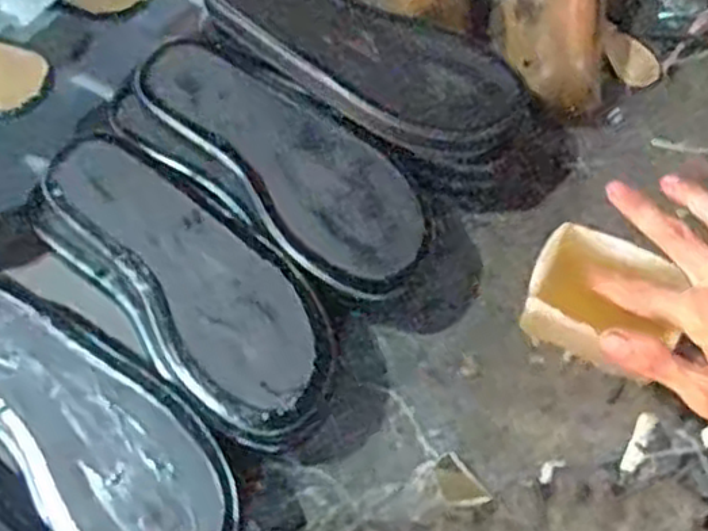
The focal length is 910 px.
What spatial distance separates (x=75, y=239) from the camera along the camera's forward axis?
61.5 cm

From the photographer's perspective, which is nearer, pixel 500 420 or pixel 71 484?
pixel 71 484

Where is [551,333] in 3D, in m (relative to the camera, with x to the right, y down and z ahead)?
(0.128, 0.044, 0.580)

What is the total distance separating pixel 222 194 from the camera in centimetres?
61.0

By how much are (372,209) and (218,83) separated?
0.470 ft

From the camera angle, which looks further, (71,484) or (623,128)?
(623,128)

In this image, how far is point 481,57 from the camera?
63.8cm

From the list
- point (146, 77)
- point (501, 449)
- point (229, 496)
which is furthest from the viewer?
point (146, 77)

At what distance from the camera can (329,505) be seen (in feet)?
1.875

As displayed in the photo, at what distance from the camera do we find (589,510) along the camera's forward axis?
21.37 inches

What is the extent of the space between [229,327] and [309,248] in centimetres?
7.1

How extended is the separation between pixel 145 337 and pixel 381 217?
0.556 ft

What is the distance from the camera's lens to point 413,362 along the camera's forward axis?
0.601m

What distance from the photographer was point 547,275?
23.20 inches

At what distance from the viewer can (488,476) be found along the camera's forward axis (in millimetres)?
570

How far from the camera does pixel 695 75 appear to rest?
2.268 feet

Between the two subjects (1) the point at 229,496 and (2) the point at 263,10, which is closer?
(1) the point at 229,496

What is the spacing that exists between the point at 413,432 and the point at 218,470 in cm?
12.6

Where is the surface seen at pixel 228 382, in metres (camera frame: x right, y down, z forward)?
(-0.076, 0.071, 0.557)

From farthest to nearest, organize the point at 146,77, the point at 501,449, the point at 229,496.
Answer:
the point at 146,77 > the point at 501,449 > the point at 229,496

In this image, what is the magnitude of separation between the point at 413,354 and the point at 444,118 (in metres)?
0.163

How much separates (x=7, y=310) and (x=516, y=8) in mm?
426

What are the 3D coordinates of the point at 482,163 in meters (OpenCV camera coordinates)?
(0.091, -0.072, 0.633)
